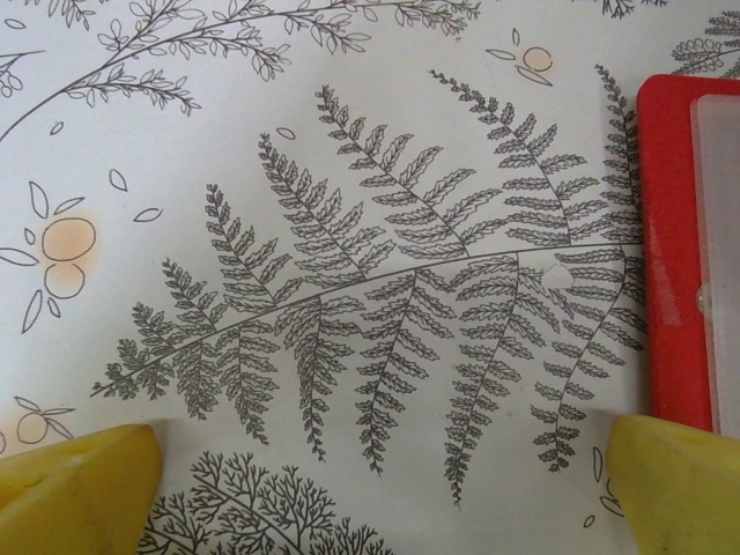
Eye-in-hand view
Q1. What's the z-distance of the tablecloth located at x=348, y=231 from the camera, in cm? Round it.
A1. 11cm.

Q2. what is distance of the point at x=52, y=437 to the camera
Give it in cm. Round it.
A2. 10cm.

Q3. What's the distance between the point at x=291, y=237 and the point at x=52, y=437, in cm? Round it.
A3. 7cm.

Q4. Give the 3D distance separating the point at x=467, y=385 and the tablecloth located at x=348, y=231. Give it in cm. Round it.
A4. 4cm.

Q5. What's the distance from my viewpoint to the point at x=428, y=191, in cm? Round it.
A5. 11cm.

Q6. From where this photo was taken, how far away is the point at x=480, y=126, in cm? Round it.
A6. 11cm.

Q7. What distance is the point at x=172, y=221 from the camera at, in cm? Round it.
A7. 11cm.

